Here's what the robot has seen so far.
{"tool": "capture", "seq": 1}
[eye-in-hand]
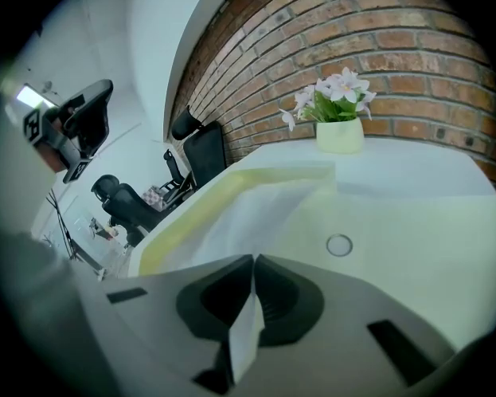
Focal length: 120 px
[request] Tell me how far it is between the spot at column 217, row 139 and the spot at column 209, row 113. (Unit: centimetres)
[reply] 22
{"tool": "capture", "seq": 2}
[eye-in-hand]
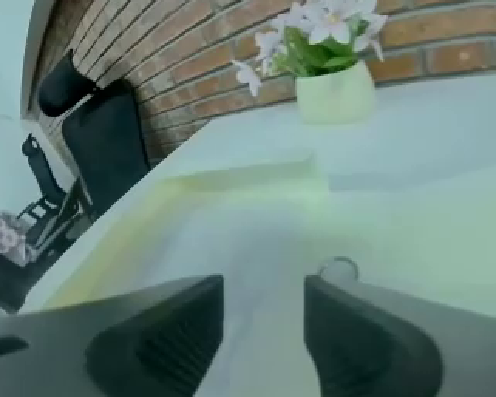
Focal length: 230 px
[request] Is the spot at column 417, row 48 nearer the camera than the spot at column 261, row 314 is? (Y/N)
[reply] N
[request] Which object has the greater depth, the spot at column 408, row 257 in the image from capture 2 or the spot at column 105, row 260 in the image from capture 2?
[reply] spot at column 105, row 260 in the image from capture 2
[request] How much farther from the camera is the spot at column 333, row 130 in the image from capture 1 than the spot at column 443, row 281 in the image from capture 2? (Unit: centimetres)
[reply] 10
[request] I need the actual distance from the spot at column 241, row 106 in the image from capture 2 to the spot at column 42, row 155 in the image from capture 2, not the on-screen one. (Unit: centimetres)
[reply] 220
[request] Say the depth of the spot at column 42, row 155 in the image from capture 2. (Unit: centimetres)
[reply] 172
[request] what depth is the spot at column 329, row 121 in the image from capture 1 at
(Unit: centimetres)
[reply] 24
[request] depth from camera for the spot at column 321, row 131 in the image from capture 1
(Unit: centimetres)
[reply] 25
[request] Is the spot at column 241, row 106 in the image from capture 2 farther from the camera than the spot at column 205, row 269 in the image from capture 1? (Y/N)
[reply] Y
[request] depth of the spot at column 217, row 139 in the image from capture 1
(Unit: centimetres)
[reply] 75
